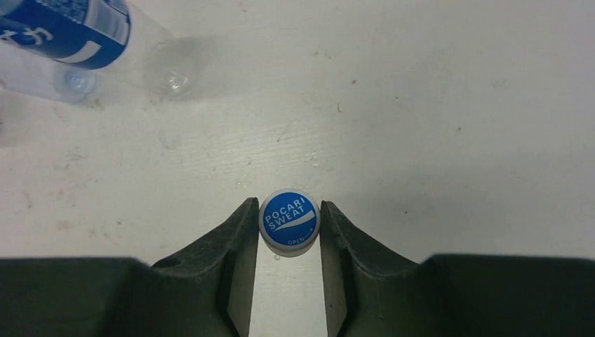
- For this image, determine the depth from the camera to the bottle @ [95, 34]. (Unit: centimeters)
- That's 18.9 cm.
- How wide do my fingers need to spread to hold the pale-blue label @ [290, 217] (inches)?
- Around 0.9 in across.
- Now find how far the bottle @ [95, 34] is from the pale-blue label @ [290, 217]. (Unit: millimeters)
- Estimated: 171 mm.
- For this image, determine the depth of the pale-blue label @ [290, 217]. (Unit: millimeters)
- Its depth is about 137 mm.
